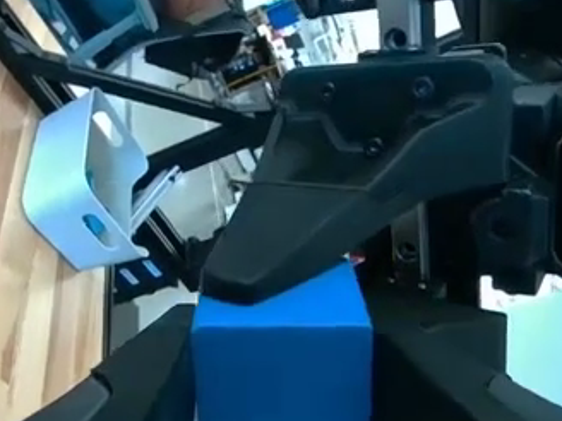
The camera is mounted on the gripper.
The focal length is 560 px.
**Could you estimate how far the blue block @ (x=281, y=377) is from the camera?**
93 millimetres

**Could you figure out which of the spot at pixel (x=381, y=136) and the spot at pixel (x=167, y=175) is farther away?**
the spot at pixel (x=167, y=175)

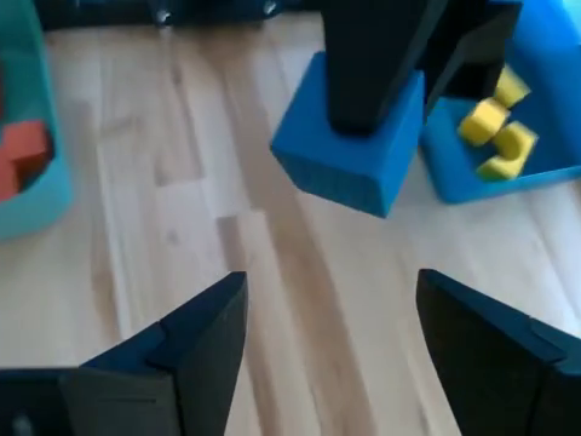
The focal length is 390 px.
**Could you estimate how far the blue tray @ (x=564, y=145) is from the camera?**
426 millimetres

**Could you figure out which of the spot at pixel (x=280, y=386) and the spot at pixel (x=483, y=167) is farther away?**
the spot at pixel (x=483, y=167)

